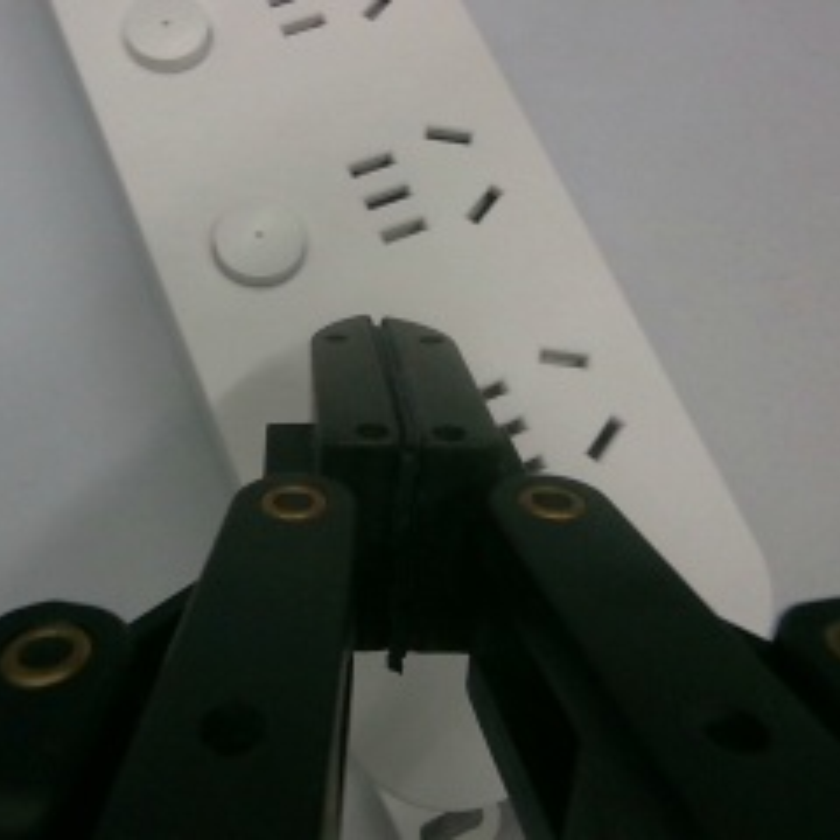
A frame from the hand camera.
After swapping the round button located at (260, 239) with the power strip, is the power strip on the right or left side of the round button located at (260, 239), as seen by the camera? left
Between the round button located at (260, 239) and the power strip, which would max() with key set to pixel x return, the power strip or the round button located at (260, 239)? the power strip
